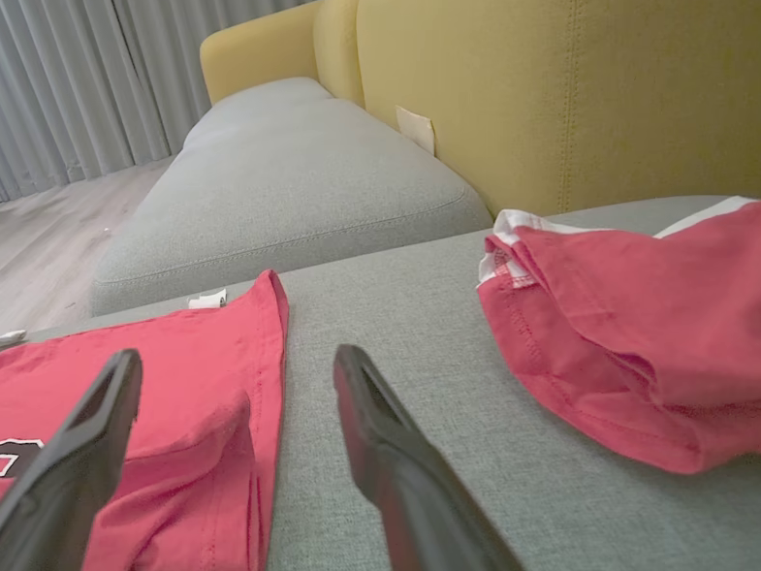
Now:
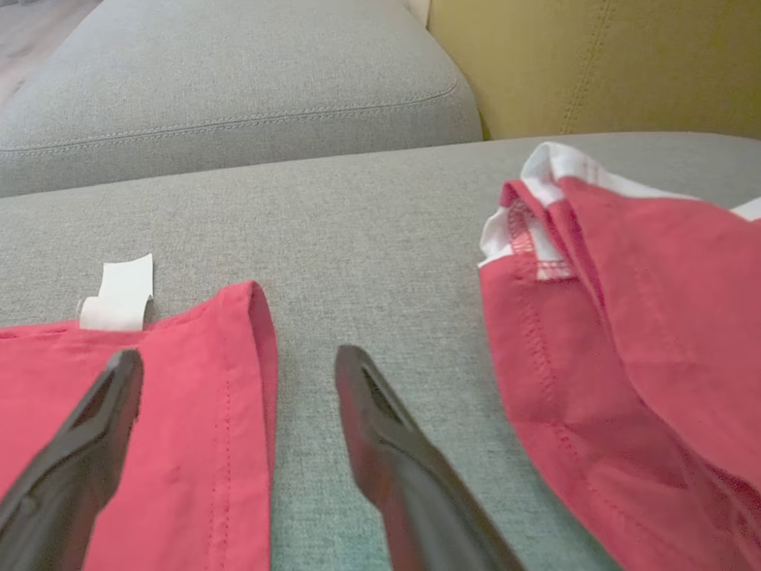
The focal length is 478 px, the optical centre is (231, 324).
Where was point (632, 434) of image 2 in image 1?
[594, 369]
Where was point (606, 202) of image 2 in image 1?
[547, 237]
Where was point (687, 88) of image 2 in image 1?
[652, 167]
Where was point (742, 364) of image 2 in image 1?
[639, 307]
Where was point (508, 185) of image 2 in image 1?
[487, 239]
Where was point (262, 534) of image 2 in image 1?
hidden
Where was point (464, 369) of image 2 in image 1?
[485, 359]
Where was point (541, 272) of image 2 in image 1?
[515, 284]
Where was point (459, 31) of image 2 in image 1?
[461, 153]
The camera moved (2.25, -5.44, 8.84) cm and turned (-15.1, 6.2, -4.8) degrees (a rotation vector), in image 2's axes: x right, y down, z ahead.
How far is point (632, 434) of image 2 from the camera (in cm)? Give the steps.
In image 1: (594, 369)
Lens distortion: too large to triangulate
Depth by eye ≈ 12.9 cm
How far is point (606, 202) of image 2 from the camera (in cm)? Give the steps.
In image 1: (547, 237)
Lens distortion: small
Corrected for the turn = (547, 237) rotated by (15.1, -6.2, 4.8) degrees = (509, 134)
Parallax in x = 509 - 606 = -97 px
Pixels from centre = 509 - 231 = 278 px
Depth = (focal length × move right - pixels from centre × move ahead) / parallax = (478 × 2.25 - 278 × 8.84) / (-97) = (1075.5 - 2457.52) / (-97) = -1382.02 / (-97) = 14.2 cm
